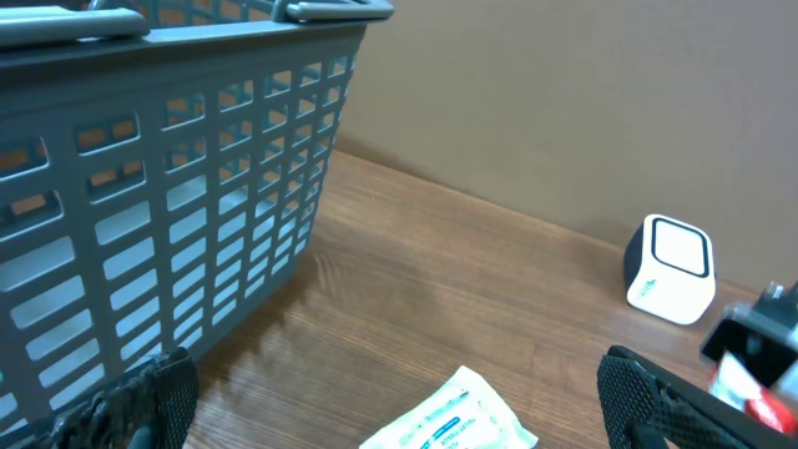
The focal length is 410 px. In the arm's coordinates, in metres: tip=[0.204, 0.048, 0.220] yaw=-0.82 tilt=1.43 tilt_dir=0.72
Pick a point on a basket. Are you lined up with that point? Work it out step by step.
Basket: at (195, 86)
Where the gripper would land if lowered straight down: below the image
Offset right in the image ≈ -0.096 m
Offset up in the image ≈ 0.128 m
Image right, in the arm's axes = (cos(yaw), sin(yaw)) = (cos(-0.82), sin(-0.82)) = (0.682, -0.731)
Image up, in the arm's axes = (-sin(yaw), cos(yaw)) = (0.731, 0.682)
Move = offset right · image right + offset up · image up = -0.096 · (0.682, -0.731) + 0.128 · (0.731, 0.682) = (0.028, 0.157) m
New position = tip + move = (0.204, 0.048) + (0.028, 0.157) = (0.232, 0.205) m
Distance to move = √(0.028² + 0.157²) = 0.159 m
Lined up (within 0.02 m)? 0.159 ≥ 0.02, so no
